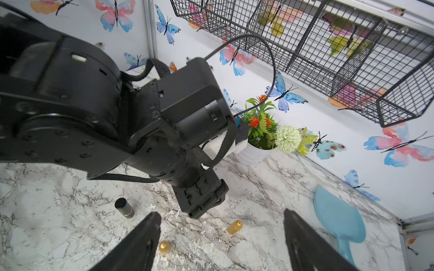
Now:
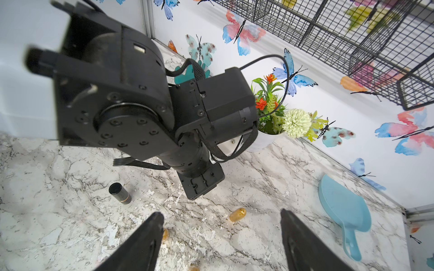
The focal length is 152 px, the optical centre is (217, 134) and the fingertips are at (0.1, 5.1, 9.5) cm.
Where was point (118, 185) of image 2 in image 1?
[123, 200]
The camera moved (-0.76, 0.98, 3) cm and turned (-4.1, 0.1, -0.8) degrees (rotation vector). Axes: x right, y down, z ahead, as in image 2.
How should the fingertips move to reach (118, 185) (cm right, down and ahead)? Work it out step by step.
In image 1: (123, 200)
Lens distortion: small
With the camera's turn undone = (123, 200) rotated by (4.1, -0.1, 0.8) degrees = (124, 186)
Parallax in x = 124 − 118 = 6 px, too small to triangulate
Depth by eye ≈ 26.6 cm
Right of the camera ≈ -17.4 cm
Down from the camera ≈ 8.3 cm
Offset = (right, down, depth) − fingertips = (-17.4, 8.3, 26.6) − (0.1, 5.1, 9.5) = (-17.5, 3.2, 17.1) cm
Between the fingers? no
